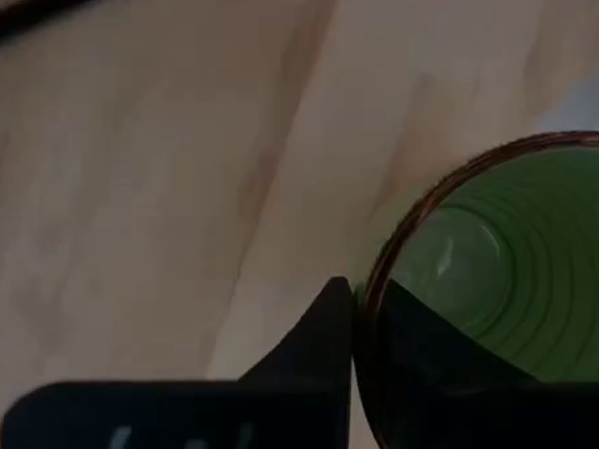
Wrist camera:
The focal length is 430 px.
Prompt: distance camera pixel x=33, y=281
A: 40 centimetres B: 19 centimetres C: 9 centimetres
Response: B

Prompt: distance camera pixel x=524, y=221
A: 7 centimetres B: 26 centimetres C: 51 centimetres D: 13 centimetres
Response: D

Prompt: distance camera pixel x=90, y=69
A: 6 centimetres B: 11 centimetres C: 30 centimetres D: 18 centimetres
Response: D

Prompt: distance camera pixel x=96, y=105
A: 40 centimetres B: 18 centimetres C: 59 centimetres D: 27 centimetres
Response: B

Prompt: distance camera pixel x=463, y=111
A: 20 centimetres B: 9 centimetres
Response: A

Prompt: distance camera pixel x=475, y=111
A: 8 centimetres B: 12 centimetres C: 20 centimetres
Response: C

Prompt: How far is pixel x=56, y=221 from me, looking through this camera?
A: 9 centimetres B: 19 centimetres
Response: B

